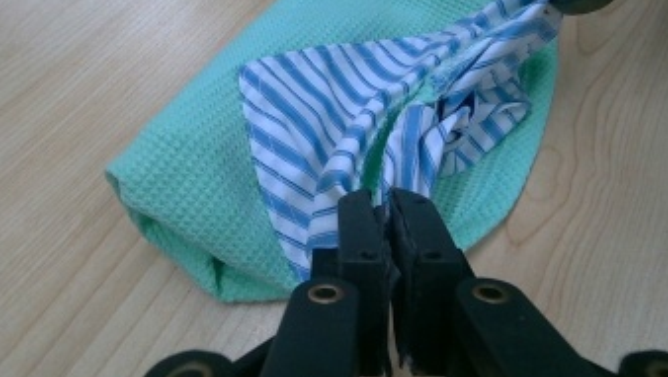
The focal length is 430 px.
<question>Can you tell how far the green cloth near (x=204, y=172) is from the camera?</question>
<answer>135 mm</answer>
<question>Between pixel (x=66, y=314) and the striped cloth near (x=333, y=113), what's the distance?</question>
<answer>113 mm</answer>
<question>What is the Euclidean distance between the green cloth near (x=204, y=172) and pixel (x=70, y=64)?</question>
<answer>110 mm</answer>
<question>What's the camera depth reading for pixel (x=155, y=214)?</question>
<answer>128 mm</answer>
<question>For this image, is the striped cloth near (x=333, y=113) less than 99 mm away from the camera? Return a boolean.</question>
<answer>False</answer>
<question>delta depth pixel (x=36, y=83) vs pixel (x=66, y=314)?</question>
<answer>48 mm</answer>
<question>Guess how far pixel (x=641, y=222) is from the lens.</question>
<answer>148 mm</answer>
